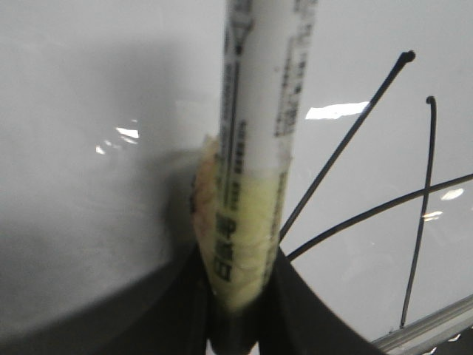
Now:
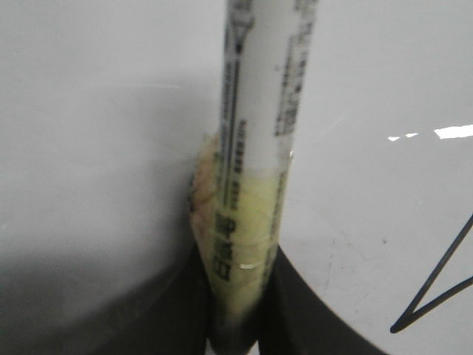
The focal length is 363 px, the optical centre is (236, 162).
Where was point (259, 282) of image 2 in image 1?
moved
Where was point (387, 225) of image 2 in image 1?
hidden
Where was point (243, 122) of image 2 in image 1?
moved
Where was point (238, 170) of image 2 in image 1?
moved
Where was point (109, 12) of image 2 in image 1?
out of view
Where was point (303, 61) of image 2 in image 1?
moved
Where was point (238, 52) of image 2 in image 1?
moved
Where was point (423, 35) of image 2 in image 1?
out of view
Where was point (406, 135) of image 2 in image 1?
hidden
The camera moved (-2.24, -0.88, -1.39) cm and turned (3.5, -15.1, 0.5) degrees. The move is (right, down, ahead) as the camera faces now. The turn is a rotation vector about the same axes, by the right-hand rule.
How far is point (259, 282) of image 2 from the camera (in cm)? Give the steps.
Same point in image 1: it moved, so can't triangulate
Estimated depth ~ 9.9 cm
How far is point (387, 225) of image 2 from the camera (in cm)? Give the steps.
Same point in image 1: hidden, so can't triangulate
Estimated depth ~ 12.7 cm
